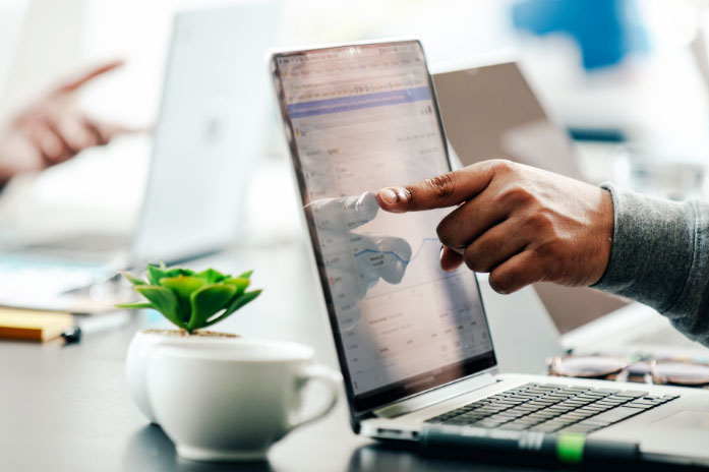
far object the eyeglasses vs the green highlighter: The eyeglasses
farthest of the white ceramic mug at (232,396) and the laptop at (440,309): The laptop
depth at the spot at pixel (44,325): 114 centimetres
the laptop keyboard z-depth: 88 centimetres
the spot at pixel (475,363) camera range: 94 centimetres
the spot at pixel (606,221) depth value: 93 centimetres
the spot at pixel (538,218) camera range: 89 centimetres
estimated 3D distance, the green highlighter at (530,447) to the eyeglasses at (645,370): 22 centimetres
